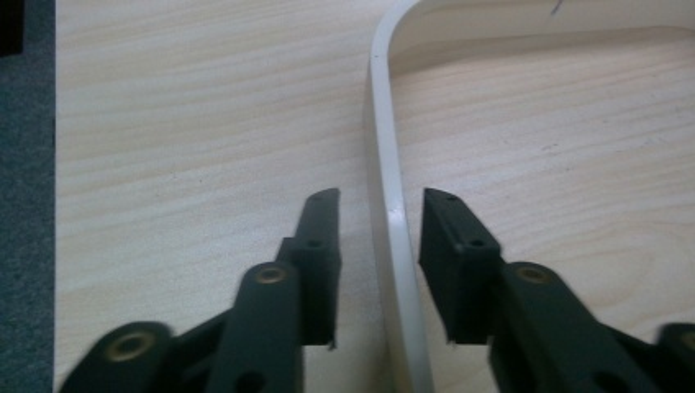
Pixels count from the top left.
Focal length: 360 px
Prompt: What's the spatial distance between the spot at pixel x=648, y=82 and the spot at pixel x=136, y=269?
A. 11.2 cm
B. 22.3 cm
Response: B.

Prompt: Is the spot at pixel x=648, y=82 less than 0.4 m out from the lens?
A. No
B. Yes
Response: B.

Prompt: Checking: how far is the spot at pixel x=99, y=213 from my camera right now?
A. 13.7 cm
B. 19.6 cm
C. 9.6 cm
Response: A.

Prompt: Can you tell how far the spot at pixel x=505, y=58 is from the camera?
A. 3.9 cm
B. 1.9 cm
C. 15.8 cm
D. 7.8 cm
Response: C.

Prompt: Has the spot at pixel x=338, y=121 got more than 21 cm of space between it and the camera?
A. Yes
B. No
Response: B.

